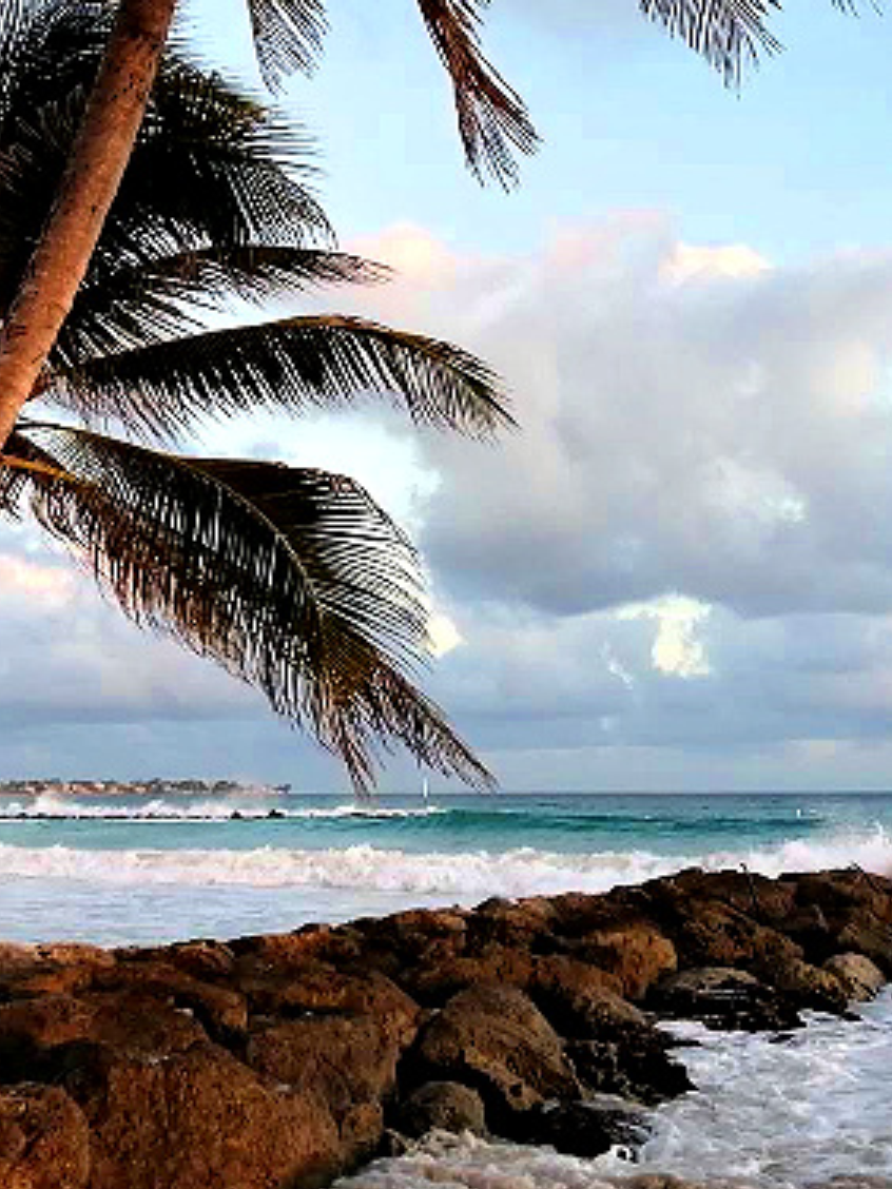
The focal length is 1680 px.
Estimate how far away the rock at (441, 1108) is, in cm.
696.5
